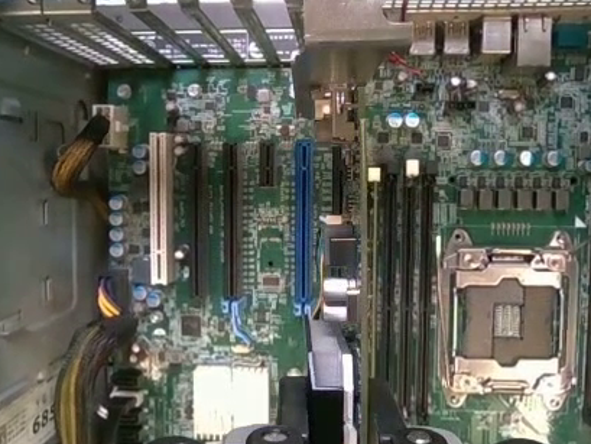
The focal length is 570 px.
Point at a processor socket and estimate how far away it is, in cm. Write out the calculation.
Position in the image: (506, 300)
Opposite edges: (505, 392), (509, 249)
Size in the image = √((509 - 505)² + (392 - 249)²) = 143 px
Physical size ≈ 8.2 cm
Distance = focal length × physical size / size in the image = 570 × 8.2 / 143 = 32.7 cm
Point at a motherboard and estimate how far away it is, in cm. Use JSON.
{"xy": [513, 191], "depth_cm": 31.4}
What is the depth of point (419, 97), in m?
0.314
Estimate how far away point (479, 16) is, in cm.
28.4
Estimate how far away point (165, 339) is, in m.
0.338
